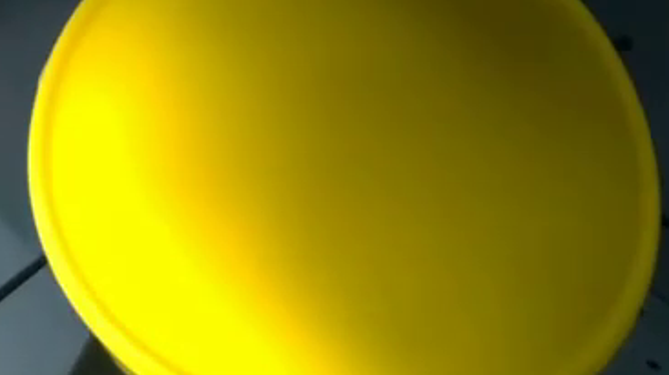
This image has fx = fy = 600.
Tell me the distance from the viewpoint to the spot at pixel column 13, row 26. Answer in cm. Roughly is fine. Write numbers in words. Thirty-four centimetres.
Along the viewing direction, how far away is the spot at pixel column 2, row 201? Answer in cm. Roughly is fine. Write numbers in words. Twenty-eight centimetres.
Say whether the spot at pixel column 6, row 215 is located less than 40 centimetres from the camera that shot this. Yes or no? Yes.
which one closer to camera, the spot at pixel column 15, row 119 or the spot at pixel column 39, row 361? The spot at pixel column 39, row 361.
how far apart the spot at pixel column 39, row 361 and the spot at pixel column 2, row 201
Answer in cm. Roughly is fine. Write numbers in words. Nine centimetres.
